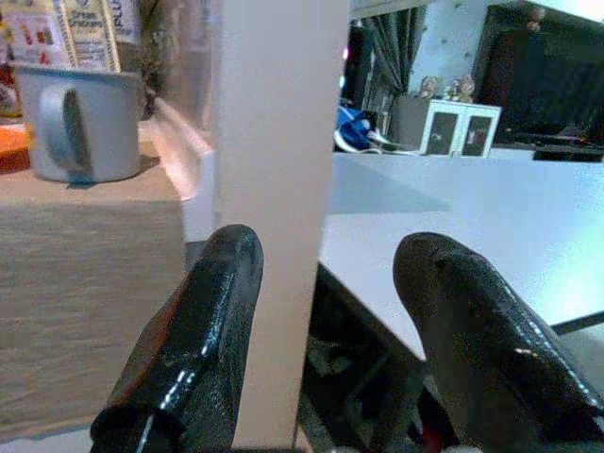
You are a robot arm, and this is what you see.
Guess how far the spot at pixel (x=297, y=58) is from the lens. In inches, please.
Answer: About 9.8 in from the camera.
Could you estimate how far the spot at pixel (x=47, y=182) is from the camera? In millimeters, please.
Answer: Roughly 257 mm.
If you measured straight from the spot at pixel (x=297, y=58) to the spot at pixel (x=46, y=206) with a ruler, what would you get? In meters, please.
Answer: Close to 0.181 m.
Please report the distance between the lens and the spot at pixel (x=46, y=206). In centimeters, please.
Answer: About 23.2 cm from the camera.
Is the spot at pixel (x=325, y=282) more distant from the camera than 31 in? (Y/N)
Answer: N.
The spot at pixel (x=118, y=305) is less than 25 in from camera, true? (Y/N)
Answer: Y.
